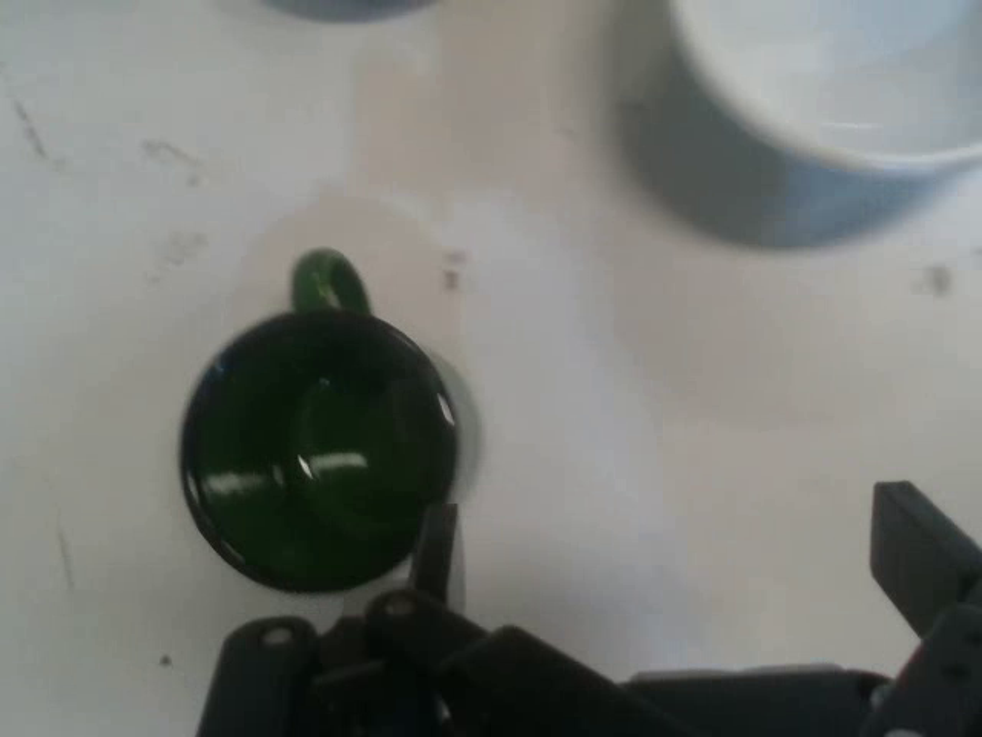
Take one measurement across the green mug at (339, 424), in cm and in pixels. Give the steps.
Physical size ≈ 9.1 cm
Edge pixels: (222, 559), (412, 342)
Size in pixels = √((412 − 222)² + (559 − 342)²) = 288 px
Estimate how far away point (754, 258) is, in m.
0.342
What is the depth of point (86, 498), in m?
0.380
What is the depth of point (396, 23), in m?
0.365
